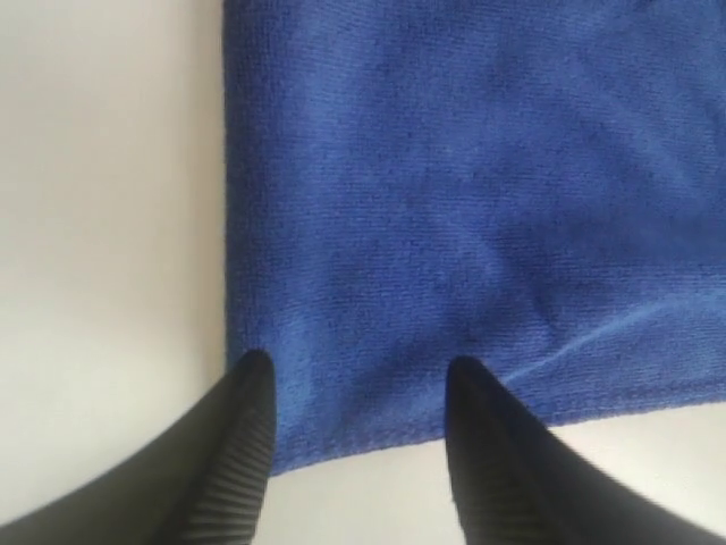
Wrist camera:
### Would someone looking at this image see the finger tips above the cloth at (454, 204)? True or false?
false

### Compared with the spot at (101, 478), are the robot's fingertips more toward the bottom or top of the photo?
top

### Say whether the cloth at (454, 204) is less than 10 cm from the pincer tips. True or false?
true

